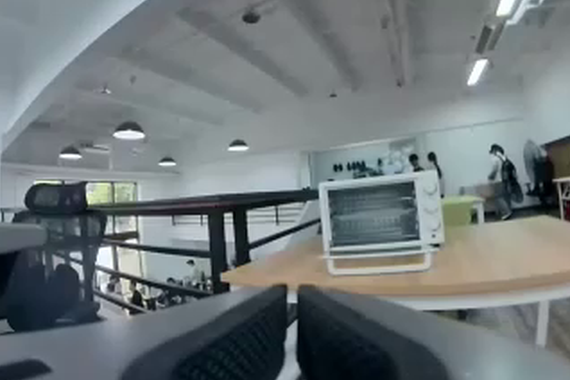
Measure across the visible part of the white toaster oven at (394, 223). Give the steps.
Actual size ~ 42.0 cm
Edges: (323, 231), (441, 218)
Size in the image = sqrt((441 - 323)**2 + (231 - 218)**2) = 119 px
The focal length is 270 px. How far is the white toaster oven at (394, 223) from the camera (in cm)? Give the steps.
Depth = focal length * actual size / size in the image = 270 * 42.0 / 119 = 95.3 cm
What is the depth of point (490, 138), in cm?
528.5
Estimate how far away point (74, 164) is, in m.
5.48
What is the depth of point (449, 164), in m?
5.56
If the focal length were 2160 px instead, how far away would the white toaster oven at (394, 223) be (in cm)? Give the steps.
Depth = focal length * actual size / size in the image = 2160 * 42.0 / 119 = 762.4 cm
